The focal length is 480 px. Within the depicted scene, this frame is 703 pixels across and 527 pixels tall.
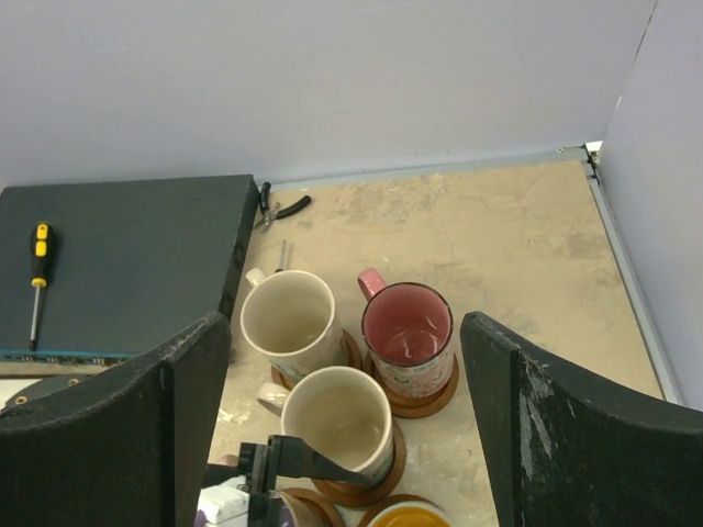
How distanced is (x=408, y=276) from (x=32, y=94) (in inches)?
22.04

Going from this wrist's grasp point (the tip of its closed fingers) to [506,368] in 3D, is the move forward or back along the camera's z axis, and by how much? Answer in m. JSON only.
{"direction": "back", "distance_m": 0.042}

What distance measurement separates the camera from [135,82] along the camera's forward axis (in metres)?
0.624

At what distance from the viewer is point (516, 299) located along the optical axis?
1.920 feet

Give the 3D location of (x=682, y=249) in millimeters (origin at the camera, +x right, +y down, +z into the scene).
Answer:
(356, -15, 509)

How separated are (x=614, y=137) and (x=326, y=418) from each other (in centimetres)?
53.7

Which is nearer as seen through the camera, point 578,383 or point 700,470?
point 700,470

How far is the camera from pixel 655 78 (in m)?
0.544

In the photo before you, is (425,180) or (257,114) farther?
(425,180)

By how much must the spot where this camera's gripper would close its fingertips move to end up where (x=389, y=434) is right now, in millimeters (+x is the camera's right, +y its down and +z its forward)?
(33, 122, 238)

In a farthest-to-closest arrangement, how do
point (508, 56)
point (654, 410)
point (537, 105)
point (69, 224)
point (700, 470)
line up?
point (69, 224) > point (537, 105) > point (508, 56) > point (654, 410) > point (700, 470)

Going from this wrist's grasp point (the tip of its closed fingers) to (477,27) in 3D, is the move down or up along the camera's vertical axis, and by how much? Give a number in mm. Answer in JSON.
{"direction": "up", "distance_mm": 294}

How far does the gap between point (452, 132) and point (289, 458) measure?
1.788 ft

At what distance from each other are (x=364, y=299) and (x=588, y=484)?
21.55 inches

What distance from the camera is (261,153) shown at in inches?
28.37

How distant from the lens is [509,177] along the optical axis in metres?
0.690

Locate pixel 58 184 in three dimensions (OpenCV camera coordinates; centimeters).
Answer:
(-47.3, -12.7, 76.5)

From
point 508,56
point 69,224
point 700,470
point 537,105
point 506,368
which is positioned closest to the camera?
point 700,470

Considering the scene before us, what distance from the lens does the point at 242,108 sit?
65.5cm

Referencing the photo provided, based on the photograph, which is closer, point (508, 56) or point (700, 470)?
point (700, 470)

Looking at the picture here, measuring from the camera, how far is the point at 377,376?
0.554 meters

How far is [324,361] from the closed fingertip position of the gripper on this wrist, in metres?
0.328

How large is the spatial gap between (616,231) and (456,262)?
234 millimetres

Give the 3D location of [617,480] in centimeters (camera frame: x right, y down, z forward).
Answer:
(3.6, 2.9, 6.4)

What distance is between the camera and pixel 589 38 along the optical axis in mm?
570

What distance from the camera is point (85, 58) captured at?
1.952 ft
